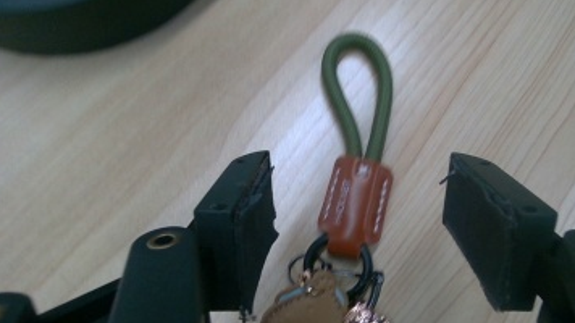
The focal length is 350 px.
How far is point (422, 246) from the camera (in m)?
0.150
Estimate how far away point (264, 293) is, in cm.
14.2
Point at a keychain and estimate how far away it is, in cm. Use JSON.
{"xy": [318, 320], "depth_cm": 12.8}
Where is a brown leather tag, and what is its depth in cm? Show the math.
Pixel: (359, 184)
Endpoints: (343, 255), (364, 160)
Apparent size = √((364 − 343)² + (255 − 160)²) = 97 px
Actual size ≈ 4.0 cm
Distance = focal length × actual size / apparent size = 350 × 4.0 / 97 = 14.4 cm
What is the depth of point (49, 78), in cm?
15.8
